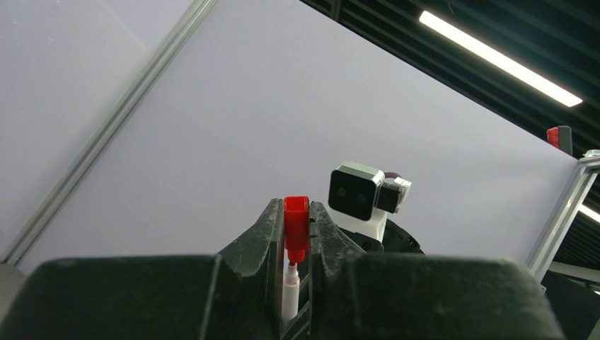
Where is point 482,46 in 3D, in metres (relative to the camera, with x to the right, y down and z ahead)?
(1.232, -0.847, 2.043)

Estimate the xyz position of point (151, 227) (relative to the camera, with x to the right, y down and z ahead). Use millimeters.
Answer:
(-352, 131, 724)

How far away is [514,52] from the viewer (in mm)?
2068

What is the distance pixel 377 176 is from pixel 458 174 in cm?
56.5

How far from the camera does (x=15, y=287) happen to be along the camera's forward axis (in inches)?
24.69

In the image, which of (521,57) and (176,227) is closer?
(176,227)

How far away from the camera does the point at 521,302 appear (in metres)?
0.03

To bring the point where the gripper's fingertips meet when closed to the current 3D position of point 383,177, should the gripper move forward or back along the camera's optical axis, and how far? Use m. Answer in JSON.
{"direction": "forward", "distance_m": 0.110}

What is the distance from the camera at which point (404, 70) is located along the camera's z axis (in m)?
0.76

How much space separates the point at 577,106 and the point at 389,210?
9.116ft

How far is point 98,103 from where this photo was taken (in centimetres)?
68.9

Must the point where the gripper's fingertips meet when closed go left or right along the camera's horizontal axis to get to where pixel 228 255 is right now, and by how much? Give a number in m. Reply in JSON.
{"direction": "left", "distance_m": 0.017}

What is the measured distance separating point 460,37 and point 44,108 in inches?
91.05

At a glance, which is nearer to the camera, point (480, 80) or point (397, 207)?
point (397, 207)

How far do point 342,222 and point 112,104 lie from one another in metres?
0.70

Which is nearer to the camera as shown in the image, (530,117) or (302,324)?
(302,324)

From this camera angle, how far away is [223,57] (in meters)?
0.77

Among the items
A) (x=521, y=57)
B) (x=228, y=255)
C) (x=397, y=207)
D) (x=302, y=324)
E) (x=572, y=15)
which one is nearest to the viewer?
(x=228, y=255)

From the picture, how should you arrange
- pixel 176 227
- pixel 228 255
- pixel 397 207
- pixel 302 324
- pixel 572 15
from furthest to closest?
pixel 572 15
pixel 176 227
pixel 397 207
pixel 302 324
pixel 228 255

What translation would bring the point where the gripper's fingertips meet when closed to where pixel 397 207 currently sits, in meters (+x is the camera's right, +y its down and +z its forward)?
(0.087, 0.012, 0.112)

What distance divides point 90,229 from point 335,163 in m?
0.61

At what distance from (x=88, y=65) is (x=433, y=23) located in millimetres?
2142

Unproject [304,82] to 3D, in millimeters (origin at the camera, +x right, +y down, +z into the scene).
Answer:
(12, -222, 759)

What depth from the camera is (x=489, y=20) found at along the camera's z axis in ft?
6.62

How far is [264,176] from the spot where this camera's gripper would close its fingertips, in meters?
0.59

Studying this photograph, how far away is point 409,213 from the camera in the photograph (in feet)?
2.35

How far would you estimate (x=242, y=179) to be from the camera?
73.5cm
